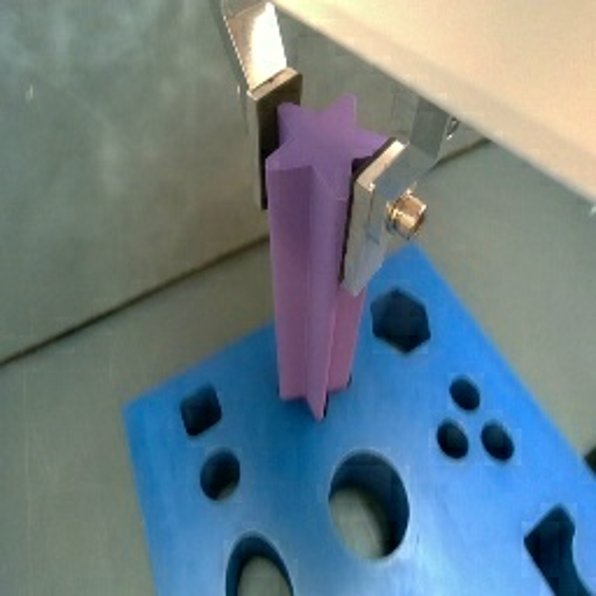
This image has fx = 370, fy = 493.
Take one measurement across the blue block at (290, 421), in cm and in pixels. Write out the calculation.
Actual size ≈ 25.6 cm
Edge pixels: (126, 421), (548, 421)
Size in the image = 548 - 126 = 422 px
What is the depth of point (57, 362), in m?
0.298
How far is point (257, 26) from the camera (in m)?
0.126
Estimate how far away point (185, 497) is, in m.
0.200
